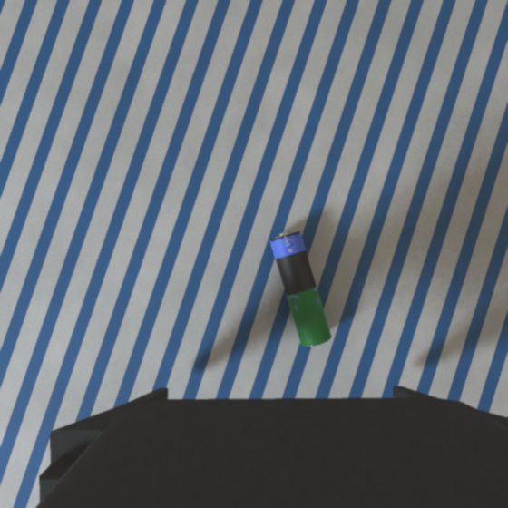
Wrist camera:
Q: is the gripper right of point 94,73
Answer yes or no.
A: yes
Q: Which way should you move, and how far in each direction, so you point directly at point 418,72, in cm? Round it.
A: right by 7 cm, up by 15 cm
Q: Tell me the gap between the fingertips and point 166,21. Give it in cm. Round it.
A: 18 cm
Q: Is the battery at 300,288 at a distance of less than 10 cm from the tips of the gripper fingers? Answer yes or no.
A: yes
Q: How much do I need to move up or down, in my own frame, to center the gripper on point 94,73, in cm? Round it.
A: up by 15 cm
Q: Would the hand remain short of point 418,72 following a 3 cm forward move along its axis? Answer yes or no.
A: no
